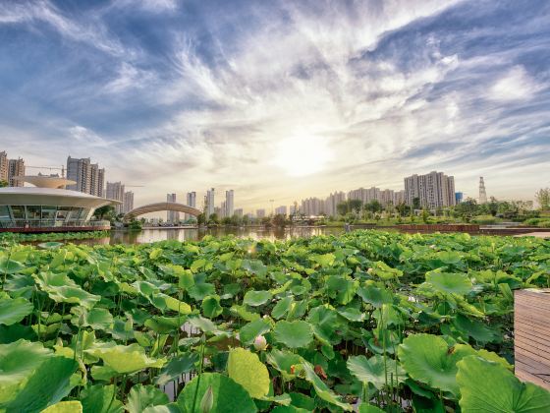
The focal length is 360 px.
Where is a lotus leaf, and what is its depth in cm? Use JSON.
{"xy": [126, 358], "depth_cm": 186.2}
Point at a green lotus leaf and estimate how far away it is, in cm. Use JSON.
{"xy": [434, 360], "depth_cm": 192.3}
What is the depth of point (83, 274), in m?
2.210
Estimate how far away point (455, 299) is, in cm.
210.8
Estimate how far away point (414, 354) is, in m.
1.925
